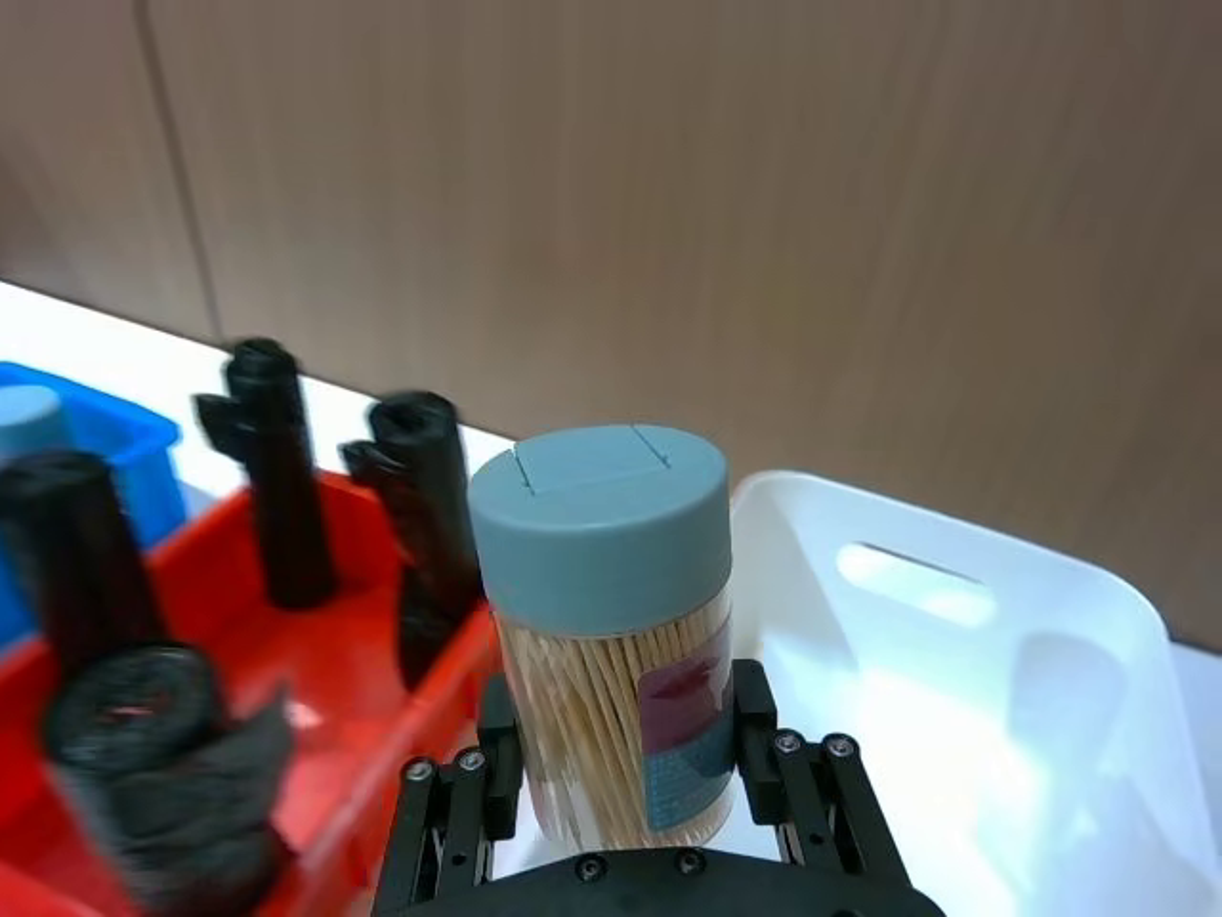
What distance separates the pale blue lid near [600, 524] from the blue box near [134, 438], in centimeters? Number only.
Answer: 48.3
How much is the width of the pale blue lid near [600, 524], in centimeters? Number only.
Answer: 4.2
Depth to the pale blue lid near [600, 524], please. Use centimeters. Number only.
Answer: 11.3
